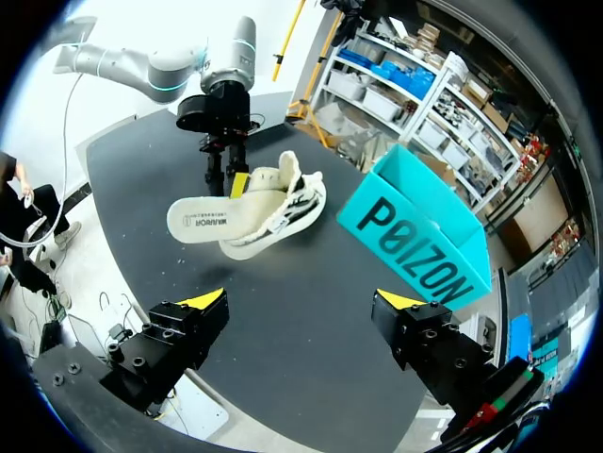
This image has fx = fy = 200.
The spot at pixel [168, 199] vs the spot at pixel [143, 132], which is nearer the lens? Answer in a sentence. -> Between the spot at pixel [168, 199] and the spot at pixel [143, 132], the one that comes first in depth is the spot at pixel [168, 199].
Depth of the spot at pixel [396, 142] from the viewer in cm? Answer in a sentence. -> Seen from the camera, the spot at pixel [396, 142] lies at a depth of 183.9 cm.
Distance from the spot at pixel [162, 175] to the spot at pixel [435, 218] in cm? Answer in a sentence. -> The distance from the spot at pixel [435, 218] to the spot at pixel [162, 175] is 78.8 cm.
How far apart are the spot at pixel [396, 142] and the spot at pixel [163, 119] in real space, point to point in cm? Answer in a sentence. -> distance from the spot at pixel [396, 142] to the spot at pixel [163, 119] is roughly 207.0 cm
